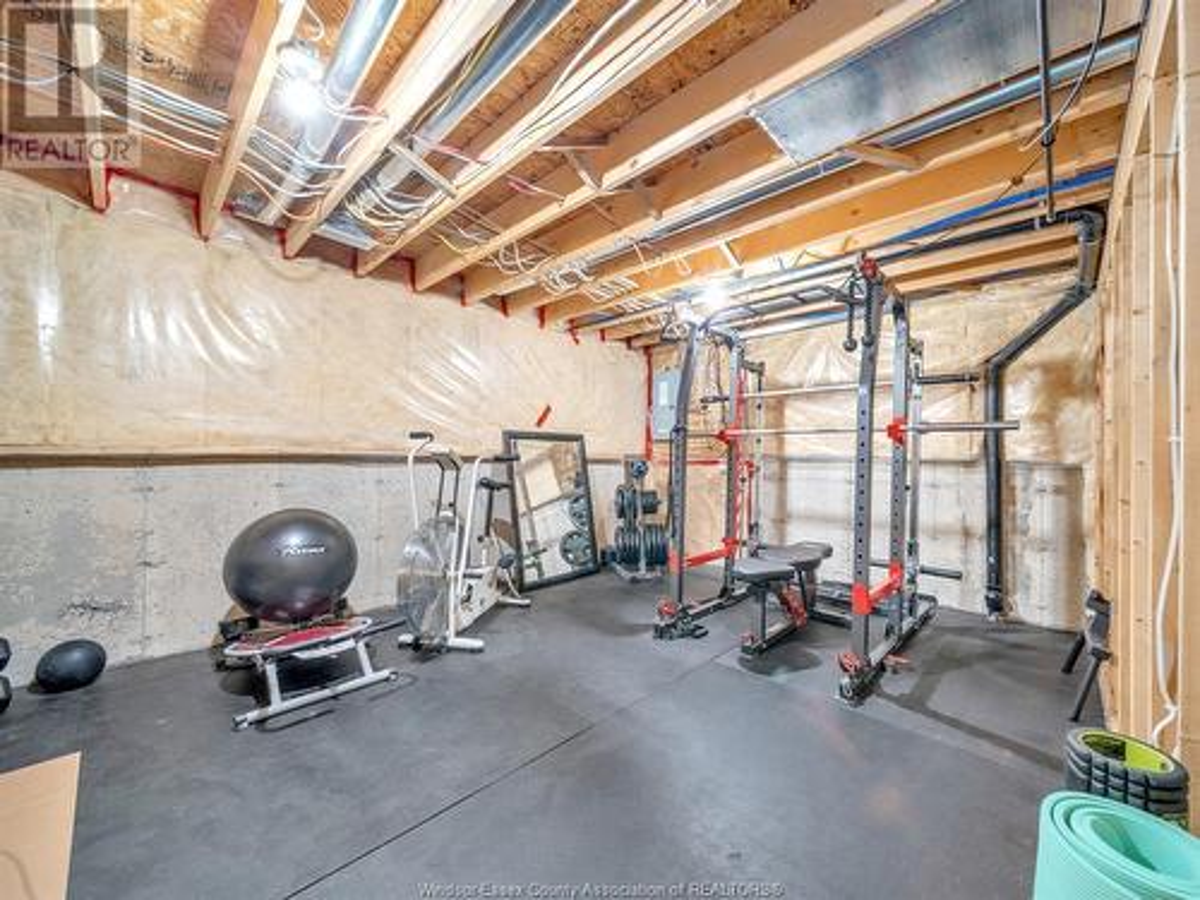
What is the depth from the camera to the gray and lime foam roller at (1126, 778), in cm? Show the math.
Opposite edges: (1064, 750), (1189, 792)
Physical span across the view ≈ 31.2 cm
Span in the image = √((1189 − 1064)² + (792 − 750)²) = 132 px
Focal length ≈ 490 px
Depth = focal length × physical span ÷ span in the image = 490 × 31.2 ÷ 132 = 115.8 cm
